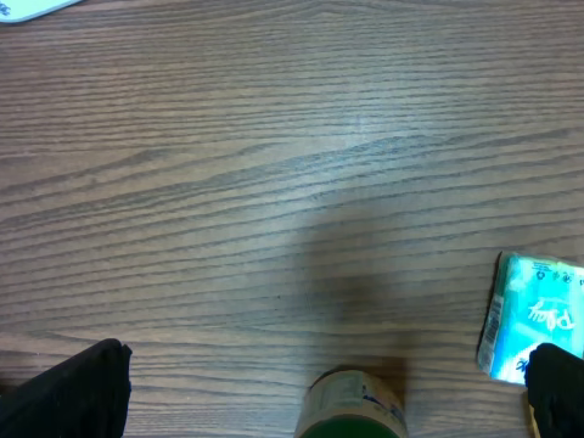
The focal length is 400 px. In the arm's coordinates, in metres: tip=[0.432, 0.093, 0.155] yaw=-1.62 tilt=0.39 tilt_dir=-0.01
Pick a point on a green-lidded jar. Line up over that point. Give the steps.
Green-lidded jar: at (352, 408)
Spot straight below the gripper: (345, 261)
Gap right in the image ≈ 0.004 m
Gap up in the image ≈ -0.067 m
Image right, in the arm's axes = (cos(yaw), sin(yaw)) = (cos(-1.62), sin(-1.62)) = (-0.049, -0.999)
Image up, in the arm's axes = (-sin(yaw), cos(yaw)) = (0.999, -0.049)
Move = gap right × image right + gap up × image up = 0.004 × (-0.049, -0.999) + (-0.067) × (0.999, -0.049) = (-0.067, -0.001) m
Target = tip + move = (0.432, 0.093) + (-0.067, -0.001) = (0.365, 0.092) m
Length of the move = √((-0.067)² + (-0.001)²) = 0.067 m
Lined up to begin with (within 0.02 m)? 0.067 ≥ 0.02, so no
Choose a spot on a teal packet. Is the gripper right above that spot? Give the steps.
Teal packet: at (542, 305)
Spot straight below the gripper: (345, 261)
Gap right in the image ≈ 0.111 m
Gap up in the image ≈ -0.021 m
Image right, in the arm's axes = (cos(yaw), sin(yaw)) = (cos(-1.62), sin(-1.62)) = (-0.049, -0.999)
Image up, in the arm's axes = (-sin(yaw), cos(yaw)) = (0.999, -0.049)
Move = gap right × image right + gap up × image up = 0.111 × (-0.049, -0.999) + (-0.021) × (0.999, -0.049) = (-0.026, -0.110) m
Target = tip + move = (0.432, 0.093) + (-0.026, -0.110) = (0.406, -0.017) m
Length of the move = √((-0.026)² + (-0.110)²) = 0.113 m
Lined up (within 0.02 m)? 0.113 ≥ 0.02, so no
